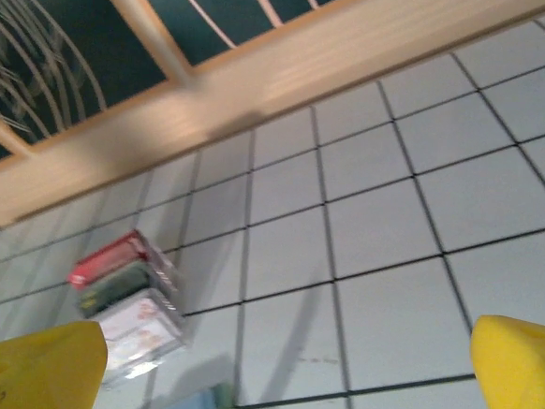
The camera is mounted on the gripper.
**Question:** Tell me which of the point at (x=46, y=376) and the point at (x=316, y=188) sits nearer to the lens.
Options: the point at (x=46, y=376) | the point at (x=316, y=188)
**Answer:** the point at (x=46, y=376)

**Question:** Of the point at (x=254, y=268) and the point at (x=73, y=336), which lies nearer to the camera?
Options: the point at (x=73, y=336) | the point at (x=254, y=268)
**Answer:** the point at (x=73, y=336)

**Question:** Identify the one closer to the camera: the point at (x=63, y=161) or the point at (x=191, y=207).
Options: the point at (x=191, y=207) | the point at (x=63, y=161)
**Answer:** the point at (x=191, y=207)

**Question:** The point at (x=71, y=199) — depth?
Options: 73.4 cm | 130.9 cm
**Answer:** 73.4 cm

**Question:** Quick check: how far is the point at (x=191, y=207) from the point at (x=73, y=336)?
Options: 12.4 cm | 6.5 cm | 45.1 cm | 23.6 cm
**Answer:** 45.1 cm

